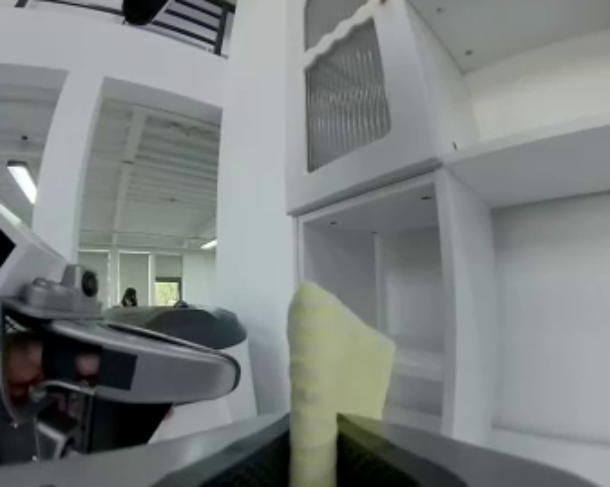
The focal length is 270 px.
The estimated depth of the point at (256, 66) from the camera is 1.446 m.
Seen from the camera, the point at (337, 66) lies at a depth of 0.455 m.
In terms of distance to the camera, between the point at (259, 285) and the point at (321, 283) the larger belongs to the point at (259, 285).
The camera sees the point at (321, 442) at a depth of 0.076 m.
The depth gap between the point at (270, 286) and the farther point at (194, 162) is 1.713 m.
